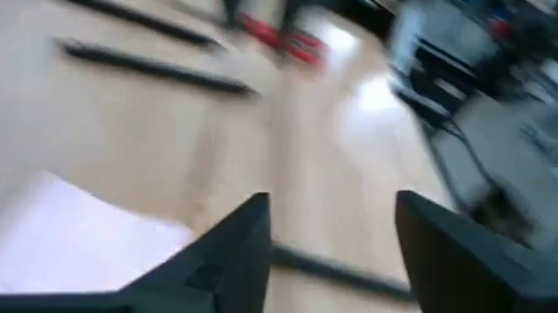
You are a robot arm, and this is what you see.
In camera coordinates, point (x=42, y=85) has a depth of 0.23m.
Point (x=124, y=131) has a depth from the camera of 0.24m.
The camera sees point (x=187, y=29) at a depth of 0.34m.
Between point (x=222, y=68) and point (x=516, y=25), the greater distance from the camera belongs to point (x=516, y=25).
